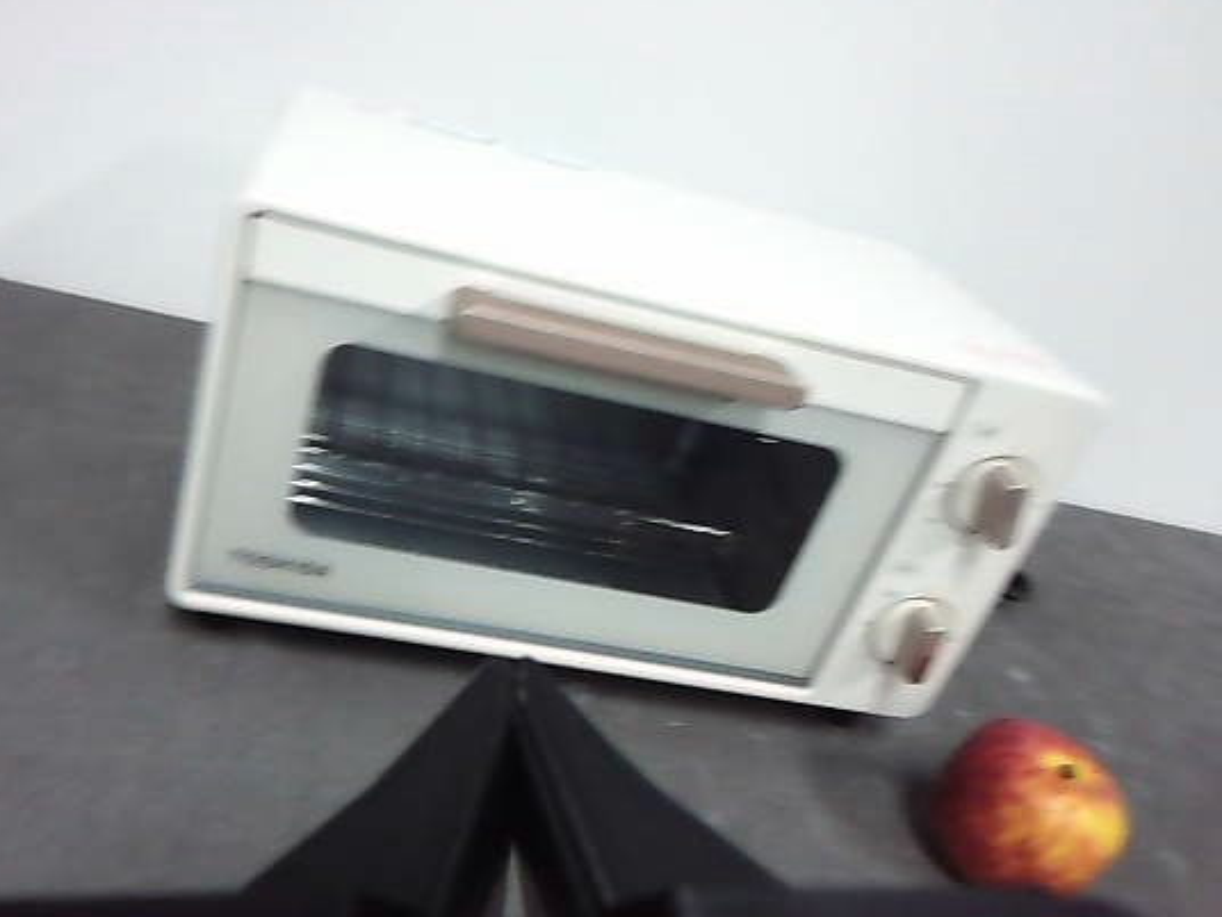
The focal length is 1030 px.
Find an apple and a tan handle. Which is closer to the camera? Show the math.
Apple: pixel (1027, 806), depth ≈ 43.1 cm
Tan handle: pixel (489, 320), depth ≈ 35.0 cm
Comparison: 35.0 < 43.1
Closer to the camera: tan handle
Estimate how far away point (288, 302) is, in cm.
36.8
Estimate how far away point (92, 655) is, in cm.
42.7
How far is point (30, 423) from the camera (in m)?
0.56
